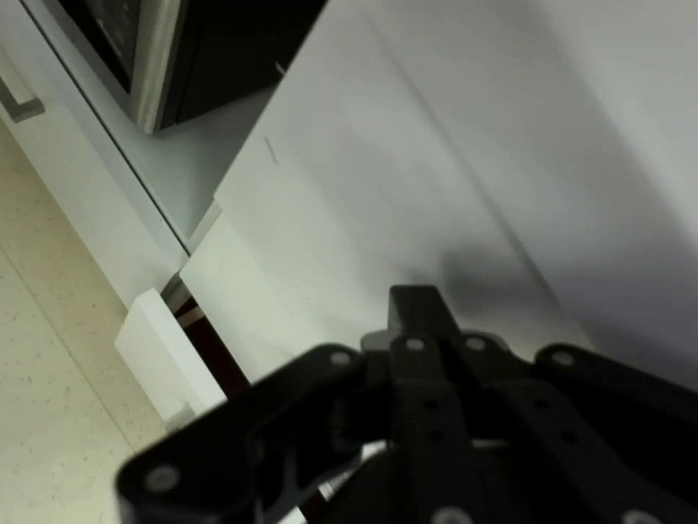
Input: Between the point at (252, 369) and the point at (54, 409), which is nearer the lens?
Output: the point at (252, 369)
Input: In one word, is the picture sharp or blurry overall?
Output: Blurry
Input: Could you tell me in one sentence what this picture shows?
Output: A black gripper is held over a plain white surface, with an open white drawer, a speckled beige floor and part of a dark appliance with a silver edge off to the left.
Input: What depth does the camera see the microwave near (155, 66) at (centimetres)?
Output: around 39.2 cm
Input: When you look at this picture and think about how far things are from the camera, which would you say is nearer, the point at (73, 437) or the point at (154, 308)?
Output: the point at (154, 308)
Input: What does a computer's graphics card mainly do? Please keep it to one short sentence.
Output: It produces the images shown on the screen.
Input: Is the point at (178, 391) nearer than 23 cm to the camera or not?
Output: no
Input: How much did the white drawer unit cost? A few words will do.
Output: Can't tell from the photo.
